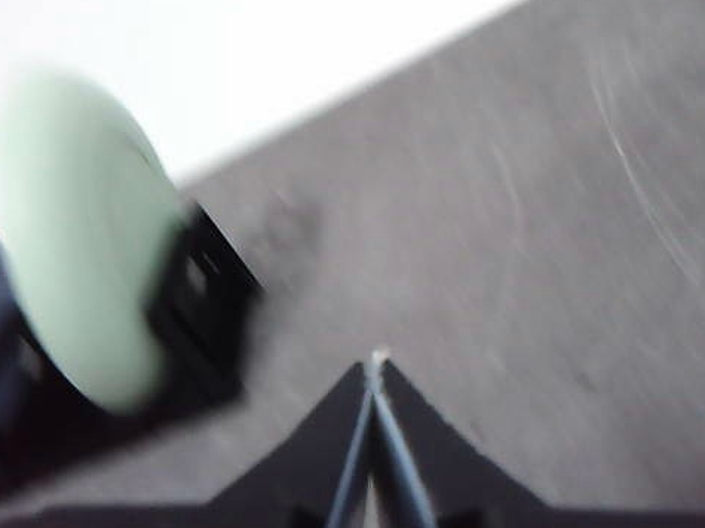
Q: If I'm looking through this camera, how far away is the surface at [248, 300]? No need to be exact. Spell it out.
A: Forty-eight centimetres
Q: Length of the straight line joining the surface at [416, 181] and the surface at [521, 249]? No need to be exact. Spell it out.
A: Fourteen centimetres
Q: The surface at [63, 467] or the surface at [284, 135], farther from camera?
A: The surface at [284, 135]
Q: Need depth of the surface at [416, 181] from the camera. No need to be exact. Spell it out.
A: Fifty centimetres
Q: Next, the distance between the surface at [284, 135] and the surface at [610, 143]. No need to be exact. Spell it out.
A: Forty centimetres
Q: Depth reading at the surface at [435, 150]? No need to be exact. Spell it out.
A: Fifty-three centimetres
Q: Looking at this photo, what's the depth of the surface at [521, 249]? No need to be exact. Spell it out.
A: Thirty-eight centimetres
